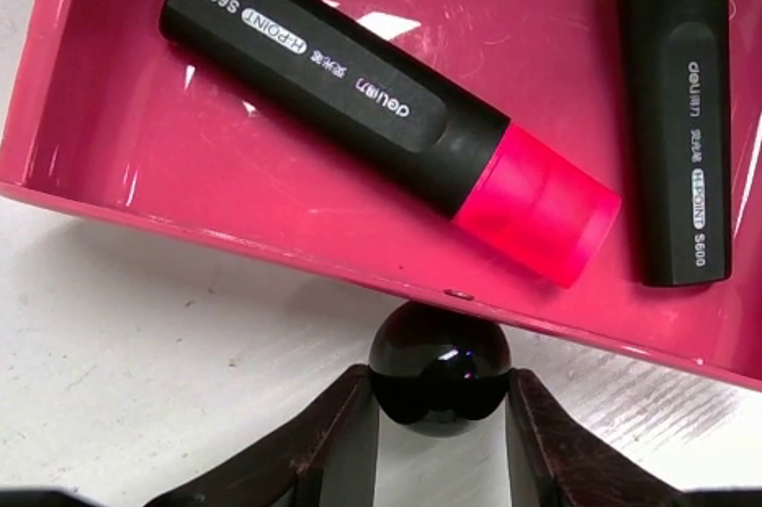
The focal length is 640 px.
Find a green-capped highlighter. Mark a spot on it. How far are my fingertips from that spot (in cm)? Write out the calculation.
Where the fingertips would meet: at (445, 380), depth: about 14.9 cm
Green-capped highlighter: at (674, 105), depth: about 14.9 cm
Ahead = object depth - fingertip depth = 14.9 - 14.9 = 0.0 cm
Right of the fingertips: about 5.4 cm
Down from the fingertips: about -6.4 cm
Straight-line distance = sqrt(ahead^2 + right^2 + down^2) = sqrt(0.0^2 + 5.4^2 + (-6.4)^2) = 8.4 cm
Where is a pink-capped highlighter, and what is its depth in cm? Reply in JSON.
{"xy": [386, 112], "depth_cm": 13.4}
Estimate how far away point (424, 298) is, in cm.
12.7
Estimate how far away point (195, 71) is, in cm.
13.9
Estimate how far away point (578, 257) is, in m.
0.146
